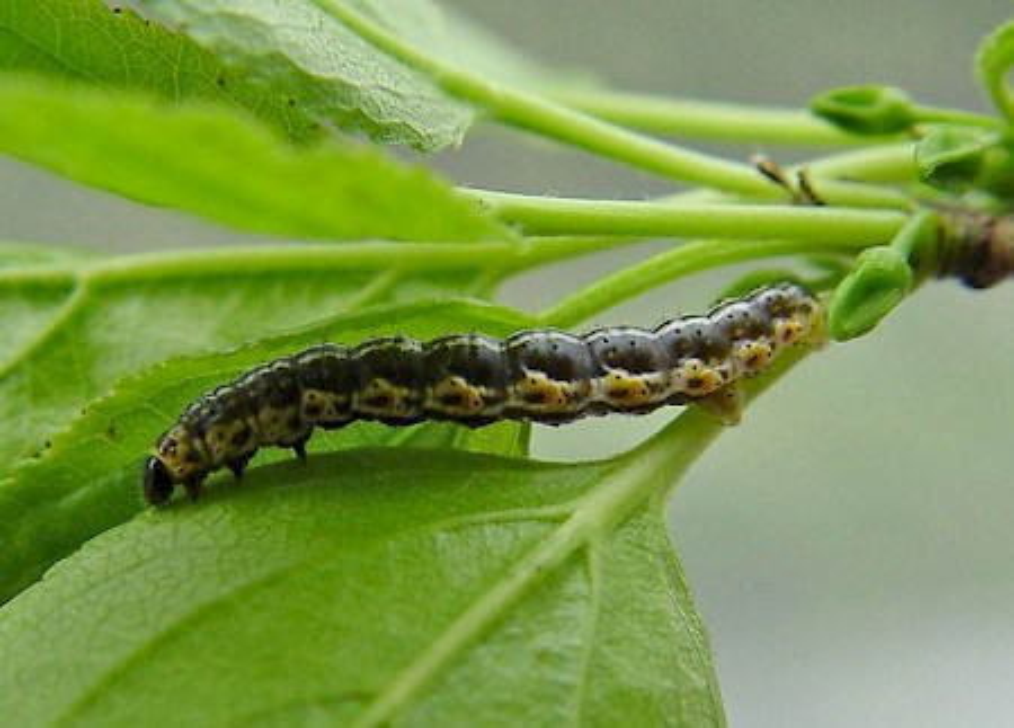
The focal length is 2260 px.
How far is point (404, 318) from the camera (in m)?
0.072
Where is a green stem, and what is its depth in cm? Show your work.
Position in the image: (692, 219)
Edges: (476, 197), (900, 224)
Apparent span = √((900 − 476)² + (224 − 197)²) = 425 px
Real span ≈ 1.3 cm
Distance from the camera = focal length × real span ÷ apparent span = 2260 × 1.3 ÷ 425 = 6.9 cm
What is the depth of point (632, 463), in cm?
7.1
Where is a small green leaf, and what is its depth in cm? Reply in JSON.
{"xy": [886, 278], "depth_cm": 6.9}
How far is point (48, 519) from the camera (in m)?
0.073
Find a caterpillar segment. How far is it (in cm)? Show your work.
Position in the image: (483, 379)
Edges: (158, 440), (821, 332)
Apparent span = √((821 − 158)² + (440 − 332)²) = 672 px
Real span ≈ 2.2 cm
Distance from the camera = focal length × real span ÷ apparent span = 2260 × 2.2 ÷ 672 = 7.4 cm
